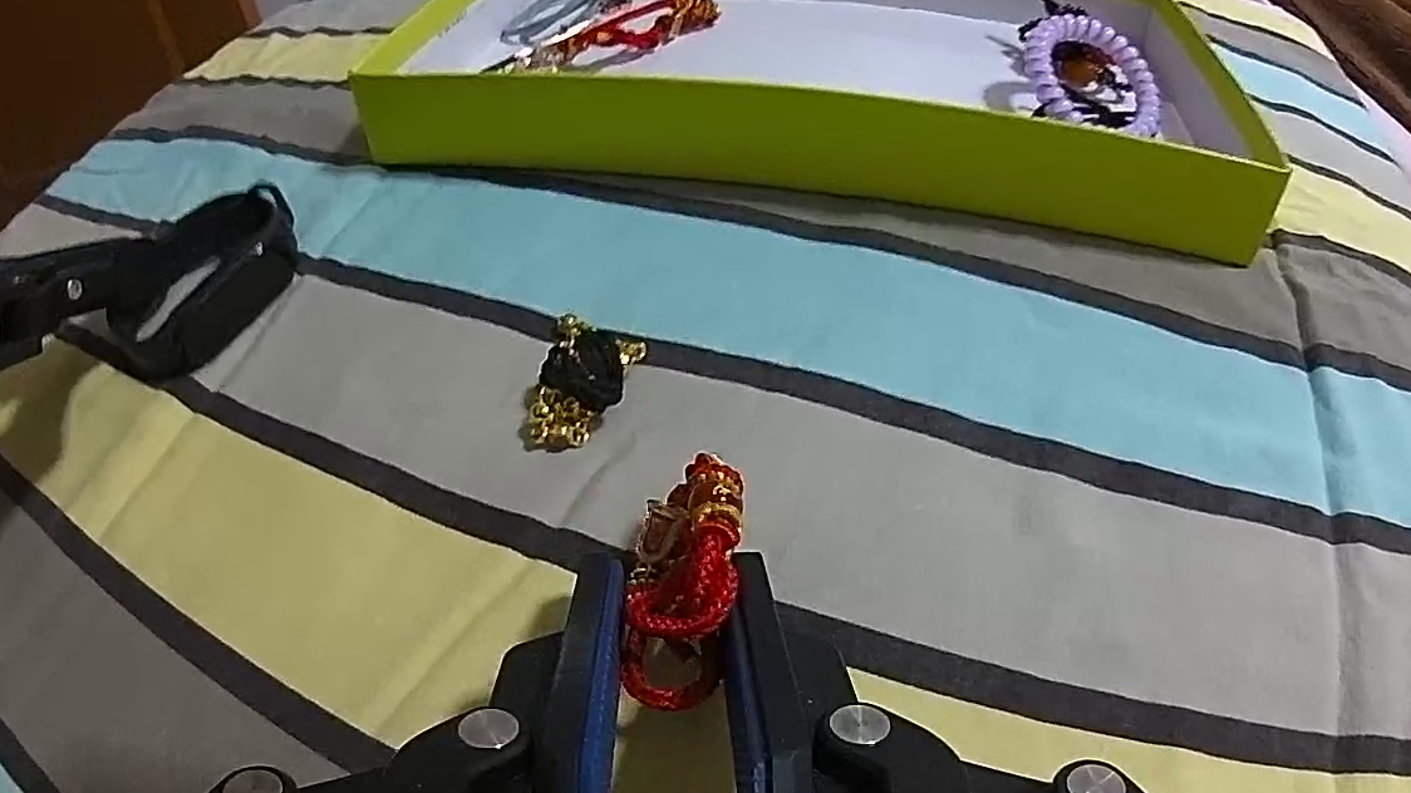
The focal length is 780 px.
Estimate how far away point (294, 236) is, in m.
0.211
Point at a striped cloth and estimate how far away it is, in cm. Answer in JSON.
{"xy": [1209, 530], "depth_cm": 12.8}
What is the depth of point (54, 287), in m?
0.150
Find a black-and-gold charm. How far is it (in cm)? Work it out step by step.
Pixel: (581, 377)
Edges: (555, 449), (605, 330)
Span in the image = √((605 − 555)² + (449 − 330)²) = 129 px
Real span ≈ 2.7 cm
Depth = focal length × real span / span in the image = 780 × 2.7 / 129 = 16.3 cm
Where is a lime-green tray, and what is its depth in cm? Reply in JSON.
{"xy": [428, 106], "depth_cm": 21.4}
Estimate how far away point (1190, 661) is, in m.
0.112
